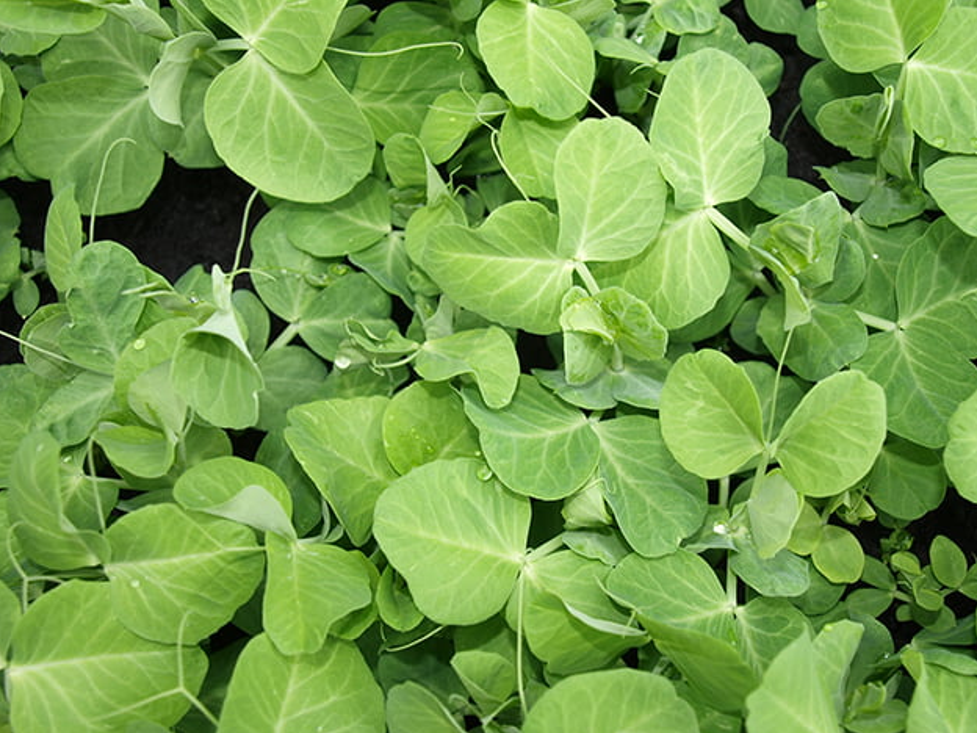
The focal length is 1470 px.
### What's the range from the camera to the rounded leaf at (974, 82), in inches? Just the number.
16.8

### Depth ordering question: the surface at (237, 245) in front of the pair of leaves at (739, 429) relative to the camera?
no

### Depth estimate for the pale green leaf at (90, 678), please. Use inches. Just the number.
15.9

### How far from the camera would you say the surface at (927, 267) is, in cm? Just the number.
43.5

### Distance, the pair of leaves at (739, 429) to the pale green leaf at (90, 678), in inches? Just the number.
7.5

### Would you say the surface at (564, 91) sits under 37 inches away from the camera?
yes

